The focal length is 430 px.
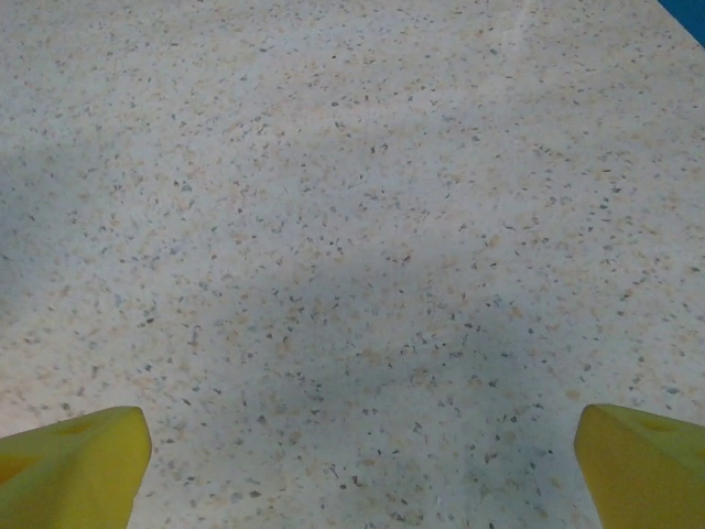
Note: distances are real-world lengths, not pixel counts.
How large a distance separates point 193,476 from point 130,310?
0.075 meters

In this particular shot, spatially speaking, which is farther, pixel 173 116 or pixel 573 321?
pixel 173 116

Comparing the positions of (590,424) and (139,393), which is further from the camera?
(139,393)

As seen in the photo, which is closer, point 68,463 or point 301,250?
point 68,463

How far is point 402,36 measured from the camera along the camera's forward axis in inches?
10.21

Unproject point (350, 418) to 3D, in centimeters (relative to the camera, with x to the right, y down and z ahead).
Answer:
(-0.1, 5.5, 15.8)

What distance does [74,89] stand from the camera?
0.827 feet

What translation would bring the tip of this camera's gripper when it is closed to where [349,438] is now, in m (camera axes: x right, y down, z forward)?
(-0.003, 0.026, 0.061)

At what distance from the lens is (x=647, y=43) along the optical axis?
246 mm

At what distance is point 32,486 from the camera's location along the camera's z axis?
62 millimetres

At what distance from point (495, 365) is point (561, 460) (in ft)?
0.125

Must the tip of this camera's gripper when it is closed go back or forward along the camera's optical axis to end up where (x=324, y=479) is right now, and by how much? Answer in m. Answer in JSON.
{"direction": "forward", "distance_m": 0.055}

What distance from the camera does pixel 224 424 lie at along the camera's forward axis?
0.159 meters

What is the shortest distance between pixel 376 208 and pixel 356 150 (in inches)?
1.48

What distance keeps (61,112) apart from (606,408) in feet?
0.961

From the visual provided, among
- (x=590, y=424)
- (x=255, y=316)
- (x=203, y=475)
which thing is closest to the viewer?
(x=590, y=424)

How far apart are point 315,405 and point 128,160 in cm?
16.2

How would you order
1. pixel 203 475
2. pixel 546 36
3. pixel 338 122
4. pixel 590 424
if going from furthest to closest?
1. pixel 546 36
2. pixel 338 122
3. pixel 203 475
4. pixel 590 424

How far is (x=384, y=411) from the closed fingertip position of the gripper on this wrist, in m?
0.068

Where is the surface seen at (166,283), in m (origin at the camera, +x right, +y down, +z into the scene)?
(-0.082, 0.006, 0.188)

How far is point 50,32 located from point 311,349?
0.929 feet

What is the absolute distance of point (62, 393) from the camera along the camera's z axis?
167 mm

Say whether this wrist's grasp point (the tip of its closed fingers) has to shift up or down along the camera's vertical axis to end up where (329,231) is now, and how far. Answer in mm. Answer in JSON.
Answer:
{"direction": "up", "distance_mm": 51}

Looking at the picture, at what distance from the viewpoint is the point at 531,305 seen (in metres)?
0.175

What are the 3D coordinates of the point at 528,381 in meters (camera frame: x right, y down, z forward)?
(0.065, 0.042, 0.161)

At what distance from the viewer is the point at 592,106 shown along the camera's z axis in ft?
0.738

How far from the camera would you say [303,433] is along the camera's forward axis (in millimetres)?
156
